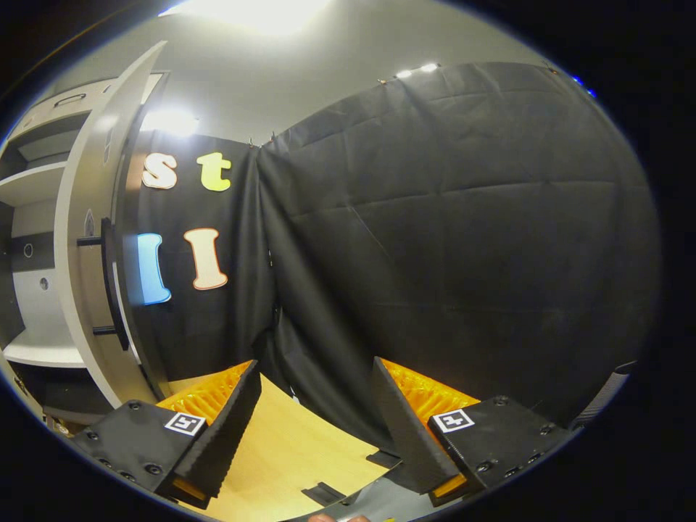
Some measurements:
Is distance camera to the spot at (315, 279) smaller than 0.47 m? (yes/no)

no

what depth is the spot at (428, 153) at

about 0.643 m

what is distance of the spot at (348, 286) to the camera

about 0.876 m

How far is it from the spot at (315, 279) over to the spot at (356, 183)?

about 0.498 m

